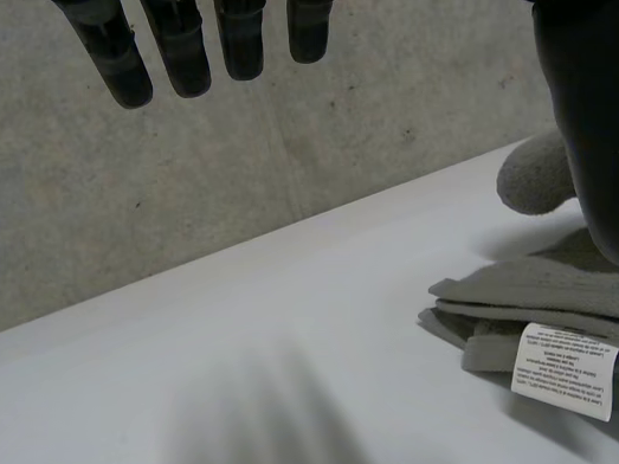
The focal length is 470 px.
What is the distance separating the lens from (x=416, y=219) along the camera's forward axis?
1.797 feet

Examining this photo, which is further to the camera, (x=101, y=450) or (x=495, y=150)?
(x=495, y=150)

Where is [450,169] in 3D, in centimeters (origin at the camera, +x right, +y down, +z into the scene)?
(23.2, -10.2, 75.3)

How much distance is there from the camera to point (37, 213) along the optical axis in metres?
0.607

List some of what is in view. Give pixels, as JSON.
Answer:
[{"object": "towel", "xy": [590, 295]}]

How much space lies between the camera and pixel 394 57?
28.12 inches

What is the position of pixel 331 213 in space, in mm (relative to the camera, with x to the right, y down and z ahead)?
(34, -28, 702)

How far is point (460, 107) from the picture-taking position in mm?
766

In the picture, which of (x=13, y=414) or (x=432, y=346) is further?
(x=13, y=414)

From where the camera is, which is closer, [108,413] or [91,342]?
[108,413]

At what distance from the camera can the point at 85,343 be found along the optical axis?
0.471 metres

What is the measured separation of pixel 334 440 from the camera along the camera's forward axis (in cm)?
23.7

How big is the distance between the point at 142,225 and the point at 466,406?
52.8 cm

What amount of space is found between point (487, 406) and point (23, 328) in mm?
585

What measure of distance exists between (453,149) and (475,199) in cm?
24.9

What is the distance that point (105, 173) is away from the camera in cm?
62.2

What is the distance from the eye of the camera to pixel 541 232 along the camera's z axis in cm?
40.3

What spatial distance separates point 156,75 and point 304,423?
0.517 metres
